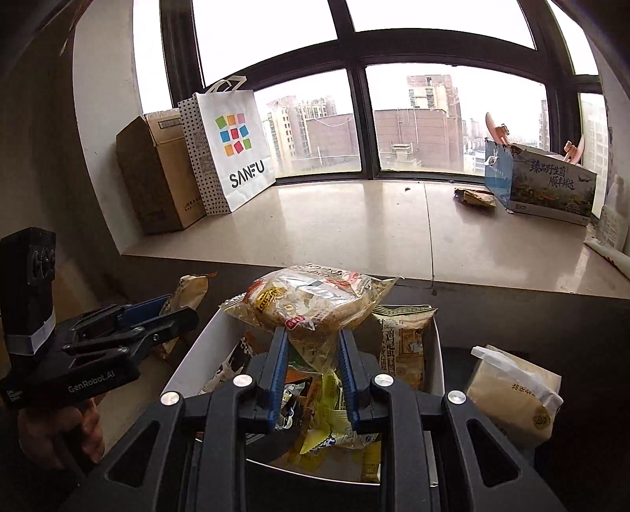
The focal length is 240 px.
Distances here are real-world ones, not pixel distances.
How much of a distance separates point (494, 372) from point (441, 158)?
0.710 m

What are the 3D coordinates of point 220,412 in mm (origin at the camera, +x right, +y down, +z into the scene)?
(-27, 42, 61)

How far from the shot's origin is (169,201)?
0.612 m

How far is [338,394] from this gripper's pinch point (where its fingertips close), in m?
0.125

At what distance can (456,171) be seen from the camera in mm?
657

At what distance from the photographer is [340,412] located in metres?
0.205

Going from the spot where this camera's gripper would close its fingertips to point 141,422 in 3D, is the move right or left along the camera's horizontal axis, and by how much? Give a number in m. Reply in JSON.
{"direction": "left", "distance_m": 0.053}

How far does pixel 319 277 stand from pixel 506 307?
287 mm

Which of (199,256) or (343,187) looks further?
(343,187)

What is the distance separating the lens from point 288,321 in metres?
0.123

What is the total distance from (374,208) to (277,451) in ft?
1.635

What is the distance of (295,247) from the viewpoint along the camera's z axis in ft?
1.393

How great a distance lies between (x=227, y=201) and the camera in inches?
26.69

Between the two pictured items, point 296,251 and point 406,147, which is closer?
point 296,251

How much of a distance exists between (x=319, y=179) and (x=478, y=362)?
30.48 inches

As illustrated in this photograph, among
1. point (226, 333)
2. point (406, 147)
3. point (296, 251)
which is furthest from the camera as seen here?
point (406, 147)

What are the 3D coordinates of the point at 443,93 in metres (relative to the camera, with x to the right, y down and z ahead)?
(0.417, -0.562, 0.520)

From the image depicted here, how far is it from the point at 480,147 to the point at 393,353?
75.6 cm

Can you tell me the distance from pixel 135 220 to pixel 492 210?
1.086m

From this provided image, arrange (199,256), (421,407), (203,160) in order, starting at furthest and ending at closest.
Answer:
1. (203,160)
2. (199,256)
3. (421,407)

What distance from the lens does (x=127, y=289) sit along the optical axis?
31.81 inches

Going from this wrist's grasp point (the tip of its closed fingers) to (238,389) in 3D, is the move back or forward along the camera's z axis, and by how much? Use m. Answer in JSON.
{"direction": "back", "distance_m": 0.057}

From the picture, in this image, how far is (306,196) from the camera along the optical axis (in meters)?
0.683

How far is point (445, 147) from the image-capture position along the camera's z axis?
24.74 inches

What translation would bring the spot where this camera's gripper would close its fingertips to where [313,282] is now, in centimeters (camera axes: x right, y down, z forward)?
(0.0, -3.0, 1.5)

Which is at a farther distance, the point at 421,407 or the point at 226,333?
the point at 226,333

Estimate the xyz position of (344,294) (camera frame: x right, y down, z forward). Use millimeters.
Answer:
(19, 13, 136)
